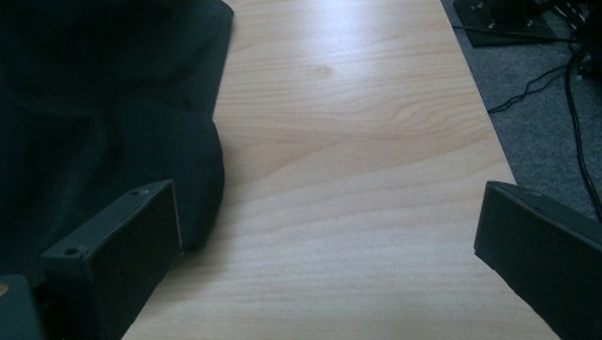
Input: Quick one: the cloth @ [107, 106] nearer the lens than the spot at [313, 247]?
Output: No
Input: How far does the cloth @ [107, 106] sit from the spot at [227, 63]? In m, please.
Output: Roughly 0.086 m
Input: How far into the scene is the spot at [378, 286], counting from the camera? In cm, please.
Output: Roughly 13.8 cm
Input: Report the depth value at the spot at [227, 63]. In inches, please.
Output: Roughly 8.9 in
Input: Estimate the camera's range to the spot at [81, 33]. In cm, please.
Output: Roughly 17.2 cm
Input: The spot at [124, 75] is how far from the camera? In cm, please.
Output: Roughly 19.7 cm
